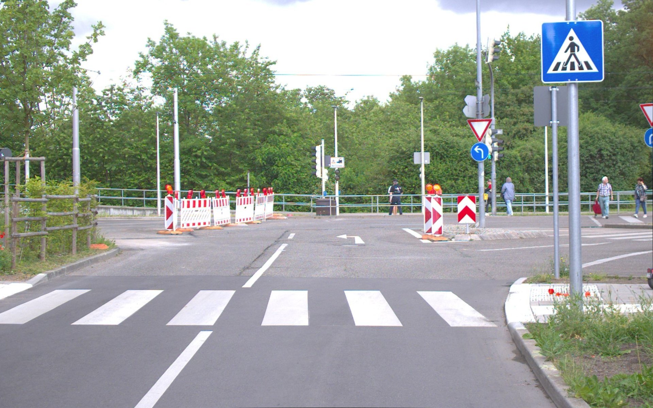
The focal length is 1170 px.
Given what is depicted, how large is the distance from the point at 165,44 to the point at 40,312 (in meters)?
59.6

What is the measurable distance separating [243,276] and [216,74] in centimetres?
4836

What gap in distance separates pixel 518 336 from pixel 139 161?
190 feet

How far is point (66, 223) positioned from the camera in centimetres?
2102

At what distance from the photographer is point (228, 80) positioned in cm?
6686

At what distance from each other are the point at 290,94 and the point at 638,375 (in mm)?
60389

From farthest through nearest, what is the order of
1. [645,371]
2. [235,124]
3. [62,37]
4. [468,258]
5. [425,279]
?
[235,124], [468,258], [62,37], [425,279], [645,371]

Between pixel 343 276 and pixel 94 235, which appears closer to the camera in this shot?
pixel 343 276

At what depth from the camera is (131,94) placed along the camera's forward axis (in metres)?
68.2

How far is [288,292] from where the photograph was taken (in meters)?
16.2

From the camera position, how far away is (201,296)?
15.6 metres

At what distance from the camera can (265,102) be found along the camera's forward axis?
219 ft

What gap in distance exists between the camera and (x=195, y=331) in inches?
472

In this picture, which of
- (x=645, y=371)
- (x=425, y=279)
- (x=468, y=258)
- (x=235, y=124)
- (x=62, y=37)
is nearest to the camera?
(x=645, y=371)

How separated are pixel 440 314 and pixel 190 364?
4.59 metres

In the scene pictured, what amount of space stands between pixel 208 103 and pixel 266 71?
444 cm

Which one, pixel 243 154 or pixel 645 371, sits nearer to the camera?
pixel 645 371

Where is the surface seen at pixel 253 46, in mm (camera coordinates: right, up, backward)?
(-4091, 8787, -66994)

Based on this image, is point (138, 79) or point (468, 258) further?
point (138, 79)

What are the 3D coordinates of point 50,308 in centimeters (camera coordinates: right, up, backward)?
(-330, -130, -1402)

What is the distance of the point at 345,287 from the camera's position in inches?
672

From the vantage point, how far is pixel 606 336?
9949mm

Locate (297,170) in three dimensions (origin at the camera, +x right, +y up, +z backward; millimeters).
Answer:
(-1538, 1644, -66193)
